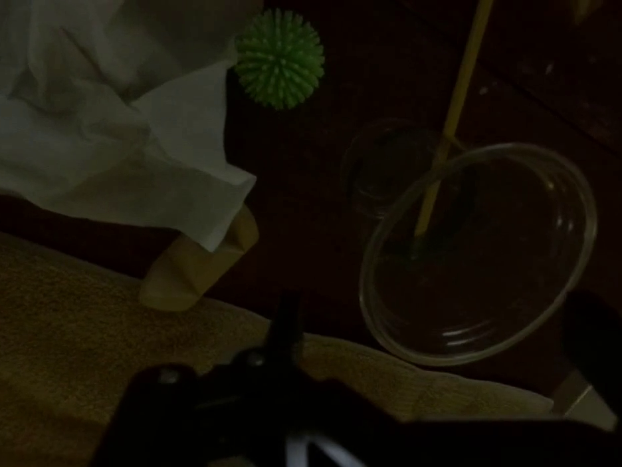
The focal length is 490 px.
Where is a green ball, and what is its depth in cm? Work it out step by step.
Location: (280, 60)
Edges: (244, 31), (315, 89)
Apparent size = √((315 - 244)² + (89 - 31)²) = 92 px
True size ≈ 3.6 cm
Depth = focal length × true size / apparent size = 490 × 3.6 / 92 = 19.2 cm
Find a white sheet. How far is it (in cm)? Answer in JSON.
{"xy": [76, 126], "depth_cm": 20.1}
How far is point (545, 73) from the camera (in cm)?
26.4
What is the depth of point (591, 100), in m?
0.282
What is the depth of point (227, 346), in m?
0.287
